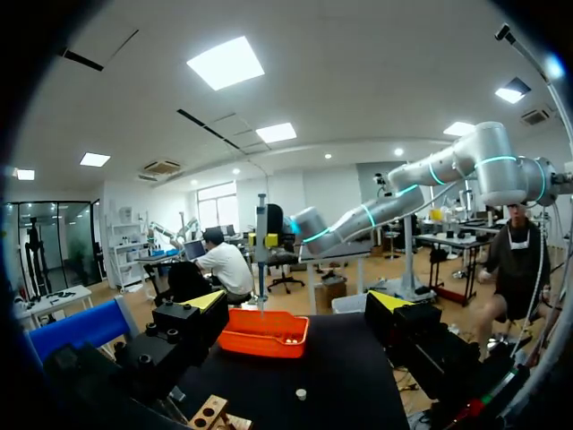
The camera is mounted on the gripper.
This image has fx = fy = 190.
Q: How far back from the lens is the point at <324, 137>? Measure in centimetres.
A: Its depth is about 343.5 centimetres.
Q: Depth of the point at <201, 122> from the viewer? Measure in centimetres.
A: The camera is 217.4 centimetres from the point at <201, 122>.
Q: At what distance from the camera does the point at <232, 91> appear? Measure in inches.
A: Somewhere near 66.8 inches.
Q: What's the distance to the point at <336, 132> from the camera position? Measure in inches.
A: 126.6 inches or so.
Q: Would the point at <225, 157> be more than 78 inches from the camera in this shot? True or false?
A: True.
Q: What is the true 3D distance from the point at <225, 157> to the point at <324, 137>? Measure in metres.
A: Best guess: 2.173 metres.
